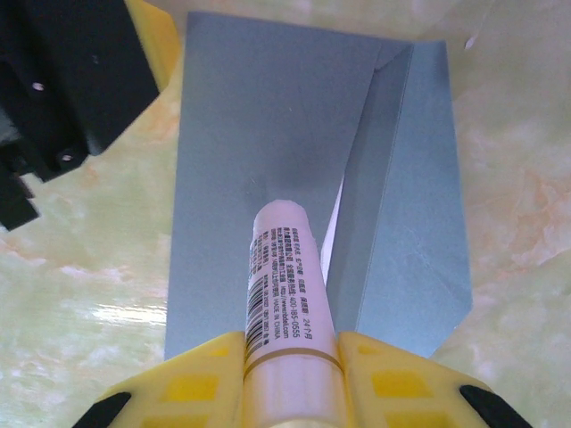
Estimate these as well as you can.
**Question:** Which one is more distant from the lens: the surface at (124, 176) or the surface at (58, 92)?
1) the surface at (124, 176)
2) the surface at (58, 92)
**Answer:** 1

**Question:** The surface at (52, 348) is how far from the camera?
1) 210 mm
2) 105 mm
**Answer:** 1

**Question:** What's the z-distance of the surface at (372, 303) from the camera?
1) 196 mm
2) 138 mm
**Answer:** 1

**Question:** From where this photo was taken, how far away is the surface at (285, 31)?
1) 697 mm
2) 342 mm
3) 168 mm
**Answer:** 3

**Question:** Depth to the surface at (456, 214), please.
1) 104 mm
2) 59 mm
3) 33 mm
4) 186 mm
**Answer:** 4

**Question:** depth from camera for the surface at (433, 248)
1) 342 mm
2) 190 mm
**Answer:** 2

